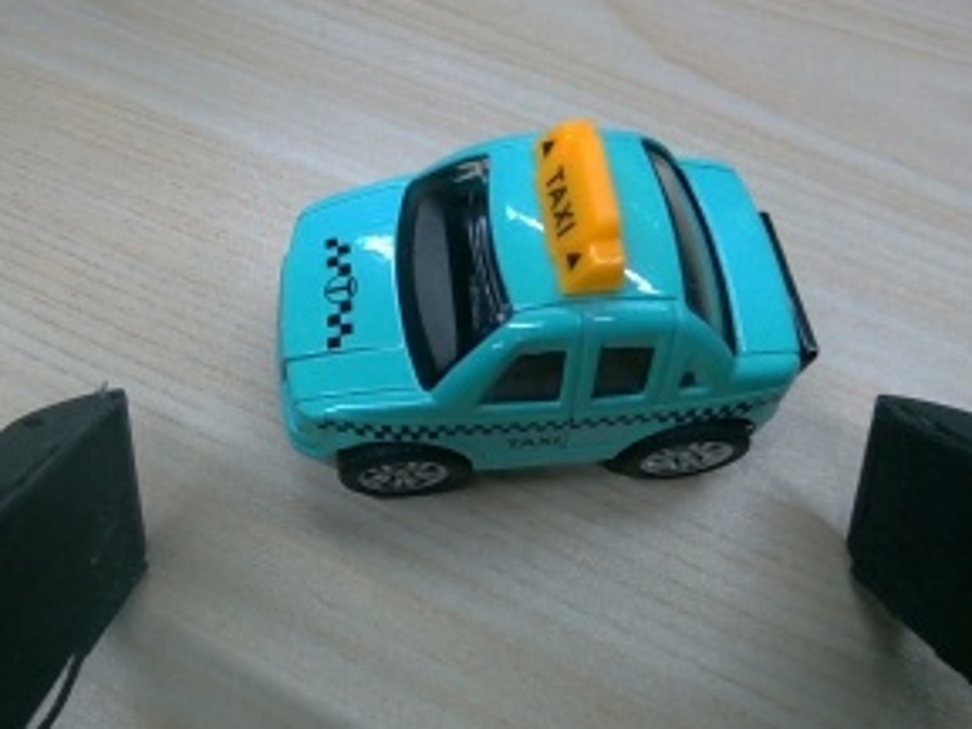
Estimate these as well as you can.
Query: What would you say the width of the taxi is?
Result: approx. 4.0 centimeters
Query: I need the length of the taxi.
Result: approx. 6.2 centimeters
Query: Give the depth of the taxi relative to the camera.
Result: approx. 7.6 centimeters
